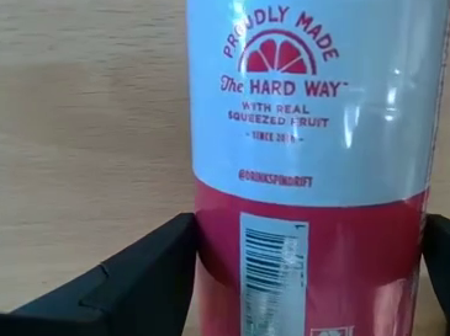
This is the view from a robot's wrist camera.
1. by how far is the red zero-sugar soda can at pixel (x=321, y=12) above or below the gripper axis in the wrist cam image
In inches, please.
up by 2
